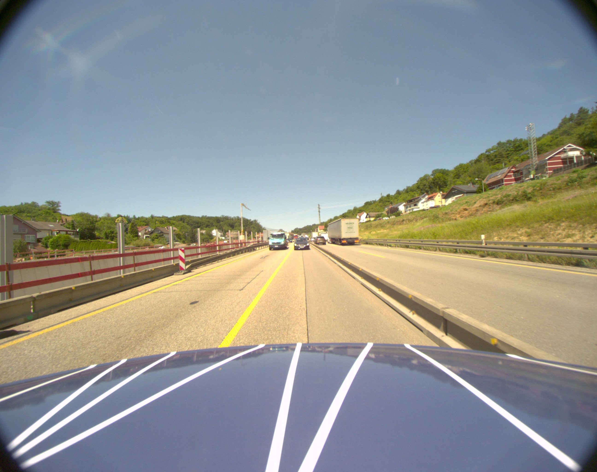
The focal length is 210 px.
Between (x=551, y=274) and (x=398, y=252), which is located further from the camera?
(x=398, y=252)

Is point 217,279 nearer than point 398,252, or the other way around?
point 217,279

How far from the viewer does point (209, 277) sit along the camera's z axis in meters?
9.34

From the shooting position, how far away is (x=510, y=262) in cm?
978

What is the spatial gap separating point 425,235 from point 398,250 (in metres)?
6.90

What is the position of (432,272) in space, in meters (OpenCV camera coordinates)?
(5.44, 1.41, 8.56)

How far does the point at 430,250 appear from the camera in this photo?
16.4m

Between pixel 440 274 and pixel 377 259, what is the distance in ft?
17.3

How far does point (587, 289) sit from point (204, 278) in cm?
1231

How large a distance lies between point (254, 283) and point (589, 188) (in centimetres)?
3970

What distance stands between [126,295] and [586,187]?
149ft

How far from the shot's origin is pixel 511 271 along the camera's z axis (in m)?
8.10

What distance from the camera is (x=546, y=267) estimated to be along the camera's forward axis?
827 centimetres

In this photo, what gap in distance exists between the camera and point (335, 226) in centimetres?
3536

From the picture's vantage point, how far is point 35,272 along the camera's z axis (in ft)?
17.9

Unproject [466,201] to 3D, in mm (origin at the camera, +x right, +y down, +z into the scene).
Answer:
(34740, -7633, 43585)

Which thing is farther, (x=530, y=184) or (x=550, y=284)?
(x=530, y=184)

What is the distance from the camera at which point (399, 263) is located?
1143 centimetres

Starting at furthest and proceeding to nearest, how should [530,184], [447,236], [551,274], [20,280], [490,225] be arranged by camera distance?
[530,184]
[20,280]
[447,236]
[490,225]
[551,274]

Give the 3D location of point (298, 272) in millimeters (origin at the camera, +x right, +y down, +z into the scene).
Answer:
(-48, 1574, 9682)

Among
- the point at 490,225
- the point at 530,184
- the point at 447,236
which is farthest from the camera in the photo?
the point at 530,184

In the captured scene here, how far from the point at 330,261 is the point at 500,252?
27.8 feet

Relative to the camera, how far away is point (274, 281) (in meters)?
7.90
